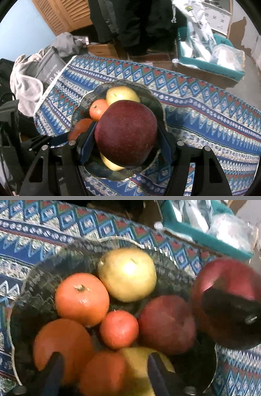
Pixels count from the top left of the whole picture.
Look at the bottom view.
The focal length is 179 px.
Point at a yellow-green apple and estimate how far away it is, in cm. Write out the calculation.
Pixel: (126, 274)
Endpoints: (118, 248), (136, 300)
Size in pixels = √((136 − 118)² + (300 − 248)²) = 55 px
Real size ≈ 6.4 cm
Depth = focal length × real size / size in pixels = 179 × 6.4 / 55 = 20.8 cm
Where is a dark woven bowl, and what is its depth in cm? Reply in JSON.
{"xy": [36, 287], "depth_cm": 19.4}
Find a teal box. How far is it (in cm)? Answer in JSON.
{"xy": [193, 229], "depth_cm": 38.6}
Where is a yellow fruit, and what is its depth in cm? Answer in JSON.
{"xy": [139, 383], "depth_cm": 15.5}
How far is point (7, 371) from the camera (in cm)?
17.7
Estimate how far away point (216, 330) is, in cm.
10.2
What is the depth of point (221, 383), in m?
0.193
